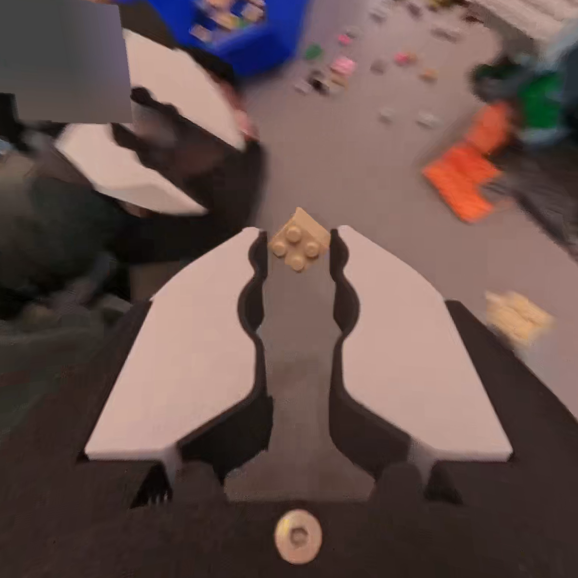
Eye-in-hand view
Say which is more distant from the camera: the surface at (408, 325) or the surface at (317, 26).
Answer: surface at (317, 26)
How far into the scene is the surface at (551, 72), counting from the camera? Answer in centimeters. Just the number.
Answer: 17.8
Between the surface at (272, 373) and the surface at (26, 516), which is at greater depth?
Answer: surface at (272, 373)
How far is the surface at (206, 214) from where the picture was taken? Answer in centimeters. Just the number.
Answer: 33.7
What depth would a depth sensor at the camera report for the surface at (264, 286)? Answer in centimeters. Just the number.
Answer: 30.3
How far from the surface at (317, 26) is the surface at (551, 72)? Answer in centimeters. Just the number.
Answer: 27.8
